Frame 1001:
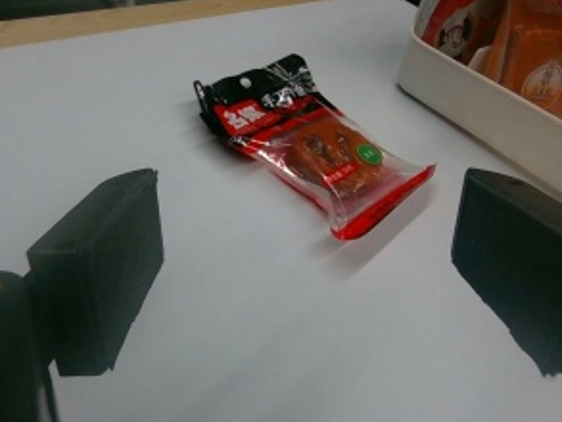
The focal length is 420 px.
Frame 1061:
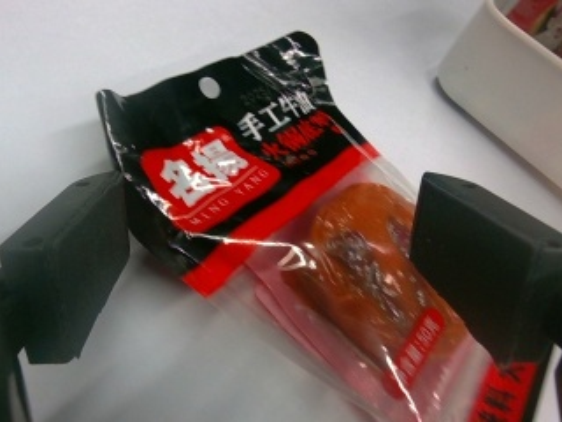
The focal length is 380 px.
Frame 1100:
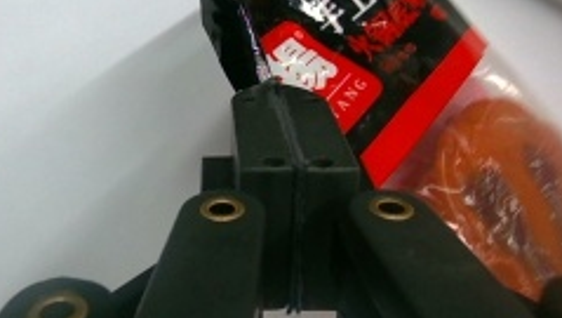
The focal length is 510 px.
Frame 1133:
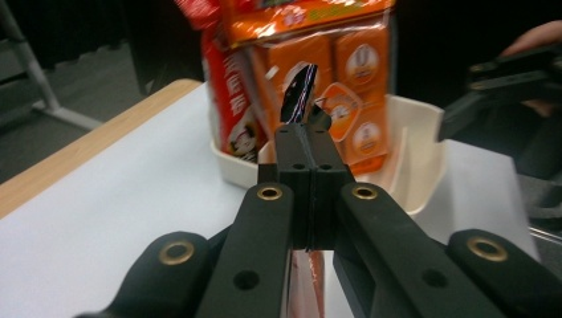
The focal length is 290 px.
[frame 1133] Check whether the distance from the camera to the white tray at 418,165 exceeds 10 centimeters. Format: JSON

{"answer": true}

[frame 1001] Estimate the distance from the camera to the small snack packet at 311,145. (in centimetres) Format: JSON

{"answer_cm": 26}

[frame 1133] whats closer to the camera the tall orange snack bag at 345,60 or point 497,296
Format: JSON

{"answer": "point 497,296"}

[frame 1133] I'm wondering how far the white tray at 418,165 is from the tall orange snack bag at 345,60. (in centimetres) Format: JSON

{"answer_cm": 15}

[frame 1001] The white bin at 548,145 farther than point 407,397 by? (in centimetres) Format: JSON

{"answer_cm": 12}

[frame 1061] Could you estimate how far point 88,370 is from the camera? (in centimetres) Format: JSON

{"answer_cm": 9}

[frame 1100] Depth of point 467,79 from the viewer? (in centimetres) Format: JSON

{"answer_cm": 14}

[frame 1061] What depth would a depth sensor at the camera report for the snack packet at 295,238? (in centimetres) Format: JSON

{"answer_cm": 12}

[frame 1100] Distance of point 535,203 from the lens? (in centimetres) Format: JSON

{"answer_cm": 13}

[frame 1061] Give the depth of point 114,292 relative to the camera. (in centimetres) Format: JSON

{"answer_cm": 10}

